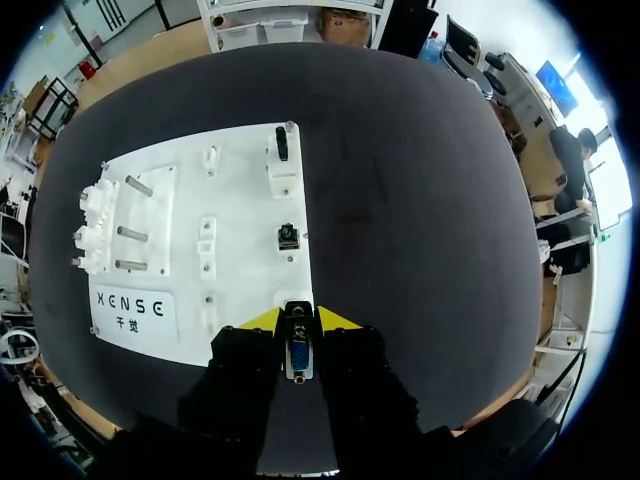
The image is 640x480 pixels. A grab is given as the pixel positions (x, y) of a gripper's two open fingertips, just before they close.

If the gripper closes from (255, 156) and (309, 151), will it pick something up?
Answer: Yes

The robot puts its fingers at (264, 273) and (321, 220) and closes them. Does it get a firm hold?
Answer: Yes

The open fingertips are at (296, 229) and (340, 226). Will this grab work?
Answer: No

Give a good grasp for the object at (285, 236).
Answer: [[267, 241], [311, 241]]

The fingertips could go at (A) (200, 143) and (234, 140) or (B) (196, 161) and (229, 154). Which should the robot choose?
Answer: B

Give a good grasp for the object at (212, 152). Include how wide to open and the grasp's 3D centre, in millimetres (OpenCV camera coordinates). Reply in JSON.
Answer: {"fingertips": [[197, 165], [227, 157]], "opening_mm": 35, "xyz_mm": [-100, -76, 196]}

